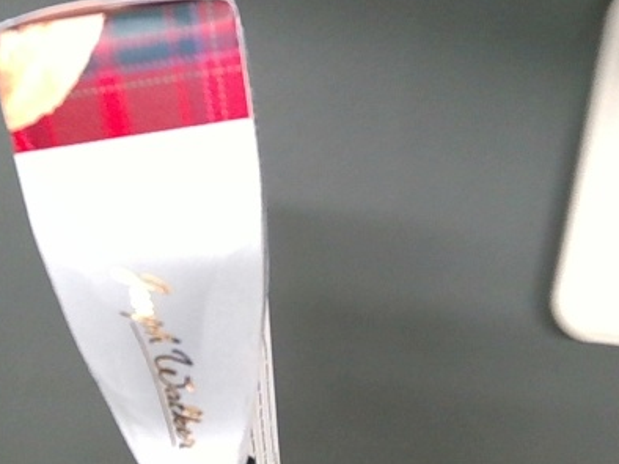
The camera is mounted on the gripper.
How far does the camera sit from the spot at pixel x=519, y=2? 45.9 cm
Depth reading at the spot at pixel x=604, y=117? 46.9 cm
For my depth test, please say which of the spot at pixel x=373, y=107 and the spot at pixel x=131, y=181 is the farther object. the spot at pixel x=373, y=107
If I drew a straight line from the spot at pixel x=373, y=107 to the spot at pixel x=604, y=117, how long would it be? 16.8 cm
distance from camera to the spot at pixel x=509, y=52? 46.1 cm
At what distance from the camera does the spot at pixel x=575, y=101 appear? 46.8 cm
